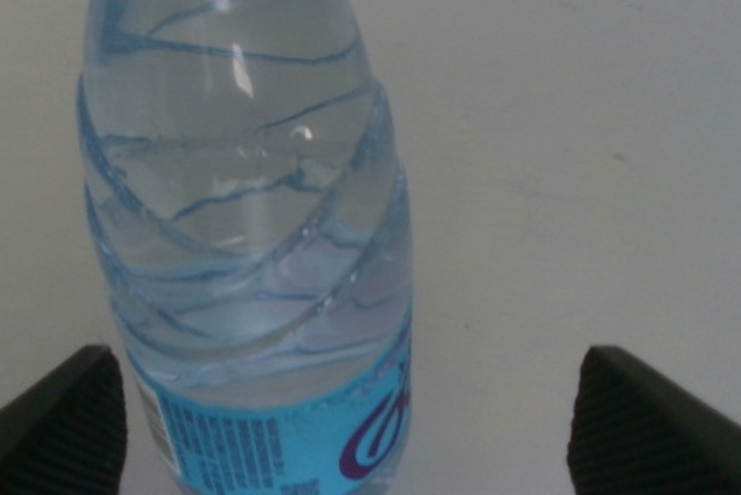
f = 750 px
For the fingertips to be even with the bottle, the arm must advance 17.2 cm.
The bottle lies to the gripper's left.
